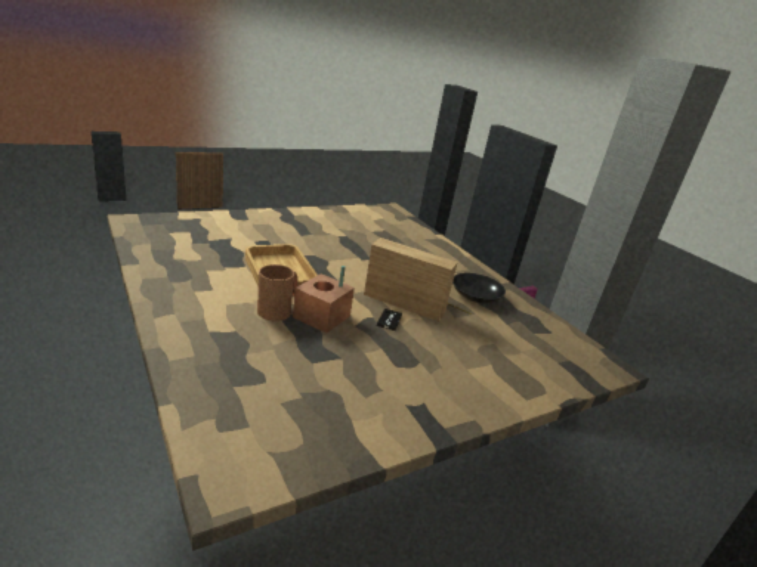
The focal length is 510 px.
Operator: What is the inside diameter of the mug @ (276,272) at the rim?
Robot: 6.7 centimeters
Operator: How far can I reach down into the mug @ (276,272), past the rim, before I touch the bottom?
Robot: 9.3 centimeters
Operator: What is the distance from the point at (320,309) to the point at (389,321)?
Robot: 16.5 centimeters
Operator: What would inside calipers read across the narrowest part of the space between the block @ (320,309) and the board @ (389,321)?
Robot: 6.3 centimeters
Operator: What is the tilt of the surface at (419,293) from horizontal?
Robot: 90°
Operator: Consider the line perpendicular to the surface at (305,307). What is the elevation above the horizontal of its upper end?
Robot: 0°
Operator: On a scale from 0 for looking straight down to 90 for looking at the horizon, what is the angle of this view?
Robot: 63°
